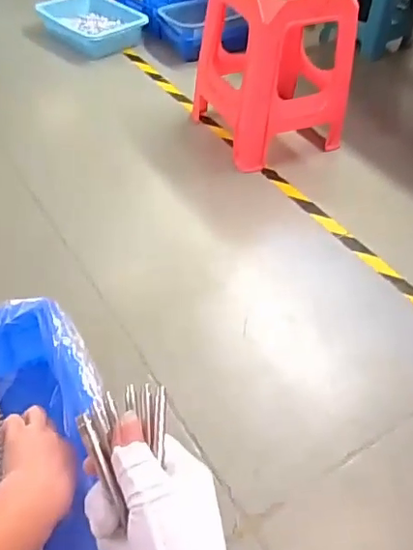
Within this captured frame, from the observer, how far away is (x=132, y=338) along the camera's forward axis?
111.9cm

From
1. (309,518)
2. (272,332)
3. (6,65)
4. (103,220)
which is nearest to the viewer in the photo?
(309,518)

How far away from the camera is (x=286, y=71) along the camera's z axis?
1.692 m

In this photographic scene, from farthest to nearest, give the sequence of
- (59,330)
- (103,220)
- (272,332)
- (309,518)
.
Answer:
(103,220)
(272,332)
(309,518)
(59,330)

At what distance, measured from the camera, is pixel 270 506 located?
920mm

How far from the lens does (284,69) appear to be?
168.5 centimetres

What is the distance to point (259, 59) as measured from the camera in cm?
133.6

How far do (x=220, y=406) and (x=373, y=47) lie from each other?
58.75 inches

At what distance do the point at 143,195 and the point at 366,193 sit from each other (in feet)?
2.060

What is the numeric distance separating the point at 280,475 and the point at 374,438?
0.181m

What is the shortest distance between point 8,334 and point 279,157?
3.752 feet

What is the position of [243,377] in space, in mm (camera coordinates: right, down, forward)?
(73, 204, 1086)

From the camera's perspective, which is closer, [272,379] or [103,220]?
[272,379]

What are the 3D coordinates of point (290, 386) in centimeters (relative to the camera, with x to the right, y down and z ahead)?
(16.3, 21.5, 105.9)

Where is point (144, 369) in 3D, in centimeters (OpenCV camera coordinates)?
(-12.1, 18.5, 106.4)

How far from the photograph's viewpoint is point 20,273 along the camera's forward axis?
2.042 metres

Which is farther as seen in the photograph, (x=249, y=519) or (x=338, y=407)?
(x=338, y=407)

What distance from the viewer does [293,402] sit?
1.036m

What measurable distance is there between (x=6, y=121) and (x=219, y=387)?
1609 mm

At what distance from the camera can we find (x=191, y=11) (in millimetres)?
1899

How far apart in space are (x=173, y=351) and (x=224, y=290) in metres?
0.198

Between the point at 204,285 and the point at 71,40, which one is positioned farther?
the point at 71,40

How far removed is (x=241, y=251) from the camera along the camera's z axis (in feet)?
4.364
